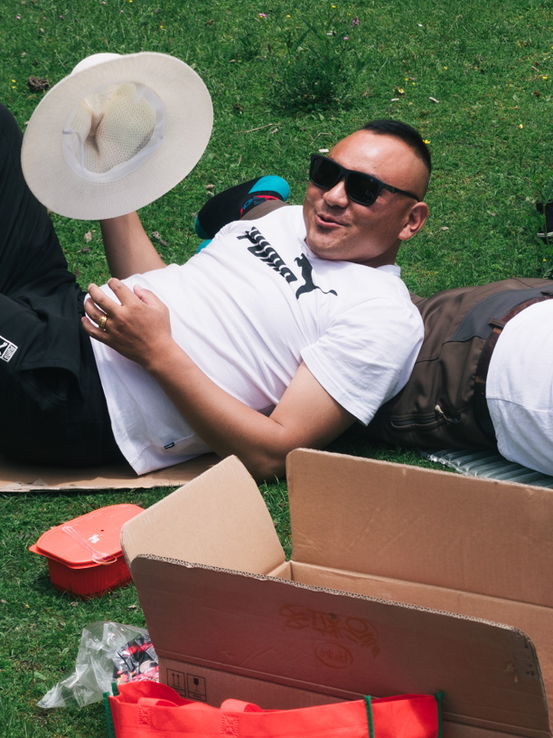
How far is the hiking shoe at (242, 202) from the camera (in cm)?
416.0
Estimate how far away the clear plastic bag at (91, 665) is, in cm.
239.8
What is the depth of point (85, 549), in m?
2.766
